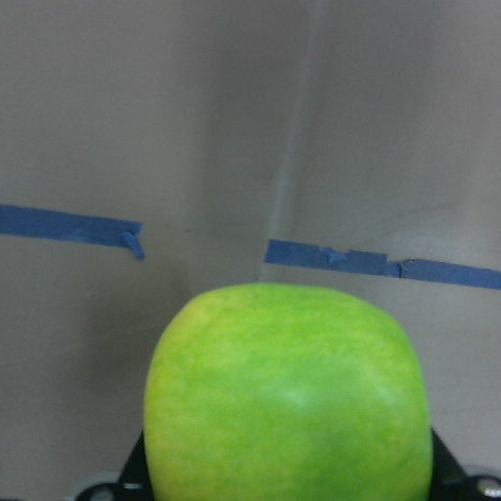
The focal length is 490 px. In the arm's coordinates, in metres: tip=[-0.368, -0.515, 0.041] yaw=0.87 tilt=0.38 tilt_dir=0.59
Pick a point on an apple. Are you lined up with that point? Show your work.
Apple: at (287, 400)
Where the gripper would land: (282, 433)
Gap right in the image ≈ -0.010 m
Gap up in the image ≈ 0.027 m
Image right, in the arm's axes = (cos(yaw), sin(yaw)) = (cos(0.87), sin(0.87)) = (0.645, 0.764)
Image up, in the arm's axes = (-sin(yaw), cos(yaw)) = (-0.764, 0.645)
Move = gap right · image right + gap up · image up = -0.010 · (0.645, 0.764) + 0.027 · (-0.764, 0.645) = (-0.027, 0.010) m
Goal = tip + move = (-0.368, -0.515) + (-0.027, 0.010) = (-0.395, -0.505) m
Length of the move = √((-0.027)² + 0.010²) = 0.029 m
Lined up (within 0.02 m)? 0.029 ≥ 0.02, so no
